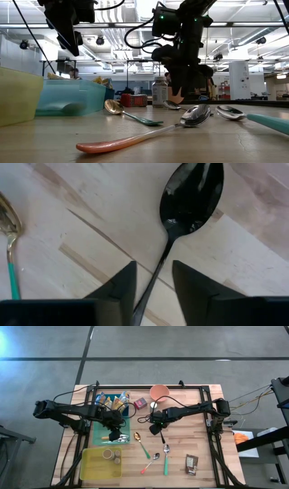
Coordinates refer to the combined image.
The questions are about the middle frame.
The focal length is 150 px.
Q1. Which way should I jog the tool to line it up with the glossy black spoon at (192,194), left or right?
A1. Right

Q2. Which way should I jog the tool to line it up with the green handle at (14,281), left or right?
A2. Left

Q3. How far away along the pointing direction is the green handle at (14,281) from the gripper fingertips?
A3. 5 centimetres

